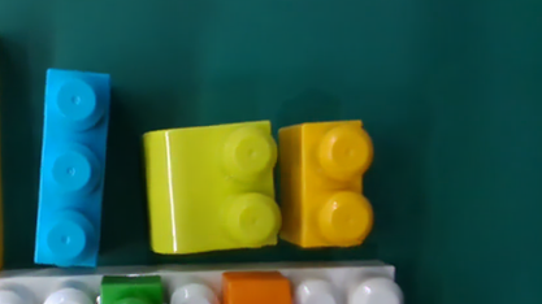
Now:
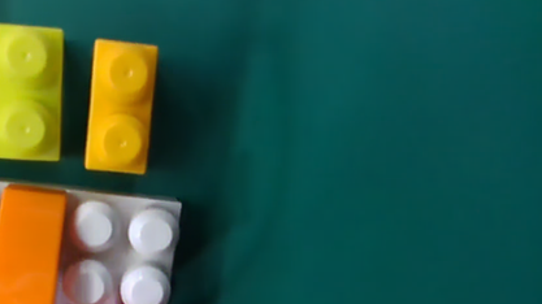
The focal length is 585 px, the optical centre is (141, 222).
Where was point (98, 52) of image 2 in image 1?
[306, 134]
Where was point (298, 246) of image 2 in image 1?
[504, 292]
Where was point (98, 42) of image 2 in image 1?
[305, 125]
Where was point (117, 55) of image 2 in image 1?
[336, 136]
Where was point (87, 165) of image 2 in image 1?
[304, 243]
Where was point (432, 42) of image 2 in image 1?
out of view
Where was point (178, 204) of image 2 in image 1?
[390, 268]
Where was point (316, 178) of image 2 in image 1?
[514, 221]
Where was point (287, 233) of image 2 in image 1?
[492, 280]
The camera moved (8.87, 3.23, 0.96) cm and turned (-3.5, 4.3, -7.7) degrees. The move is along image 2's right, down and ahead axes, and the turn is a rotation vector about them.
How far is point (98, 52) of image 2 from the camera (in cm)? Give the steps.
In image 1: (306, 134)
Lens distortion: small
With the camera's turn undone = (306, 134) rotated by (3.5, -4.3, 7.7) degrees = (274, 119)
Shift in x = 274 - 98 = 176 px
Pixels from centre = 274 - 141 = 133 px
Depth = (focal length * move right - pixels from centre * move ahead) / shift = (585 * 8.87 - 133 * 0.96) / 176 = (5188.95 - 127.68) / 176 = 5061.27 / 176 = 28.8 cm
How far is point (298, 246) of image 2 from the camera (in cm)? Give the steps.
In image 1: (504, 292)
Lens distortion: small
With the camera's turn undone = (504, 292) rotated by (3.5, -4.3, 7.7) degrees = (434, 297)
Shift in x = 434 - 298 = 136 px
Pixels from centre = 434 - 141 = 293 px
Depth = (focal length * move right - pixels from centre * move ahead) / shift = (585 * 8.87 - 293 * 0.96) / 136 = (5188.95 - 281.28) / 136 = 4907.67 / 136 = 36.1 cm
